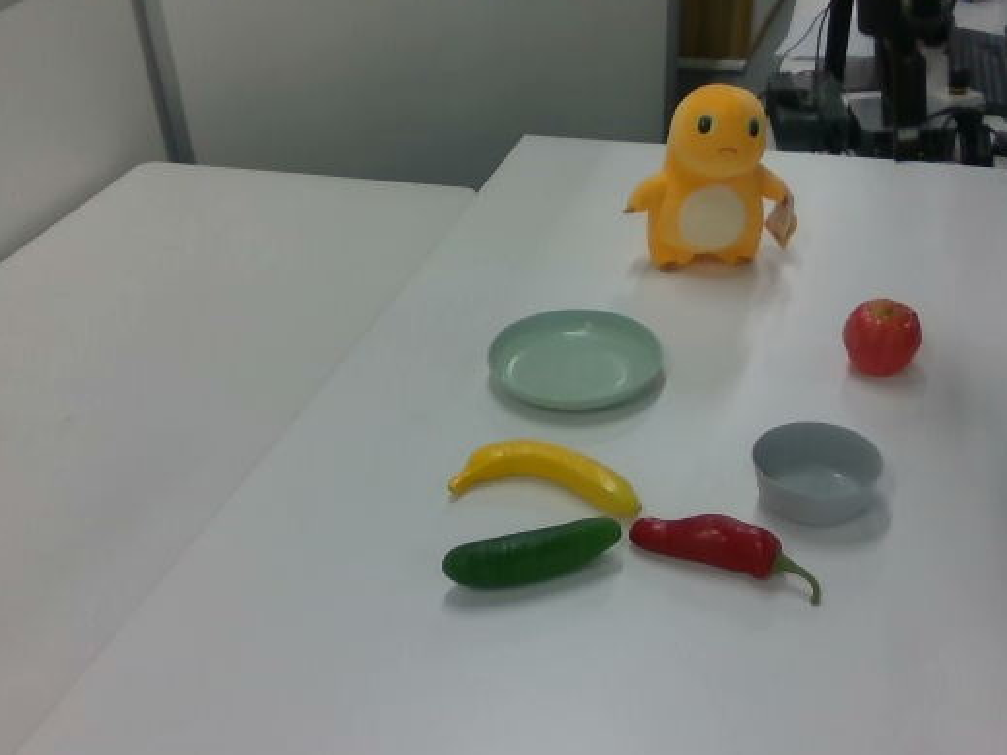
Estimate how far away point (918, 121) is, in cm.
109.0
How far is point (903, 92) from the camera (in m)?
1.08
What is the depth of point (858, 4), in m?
1.10
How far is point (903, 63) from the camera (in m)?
1.07
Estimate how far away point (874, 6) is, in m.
1.08
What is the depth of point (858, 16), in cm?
110.6
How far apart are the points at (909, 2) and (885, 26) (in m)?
0.03
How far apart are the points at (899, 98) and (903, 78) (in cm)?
1.7
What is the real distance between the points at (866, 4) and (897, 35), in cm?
4.0
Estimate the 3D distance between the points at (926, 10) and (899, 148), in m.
0.12
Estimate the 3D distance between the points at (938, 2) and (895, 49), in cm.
5.3
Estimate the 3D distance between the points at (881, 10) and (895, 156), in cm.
13.6
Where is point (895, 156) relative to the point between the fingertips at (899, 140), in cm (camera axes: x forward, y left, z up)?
-4.0, 1.9, -2.6
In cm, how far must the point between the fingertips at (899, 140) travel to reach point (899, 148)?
5.8
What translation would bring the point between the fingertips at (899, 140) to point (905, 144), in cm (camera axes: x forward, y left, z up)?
-5.5, 1.5, -1.8
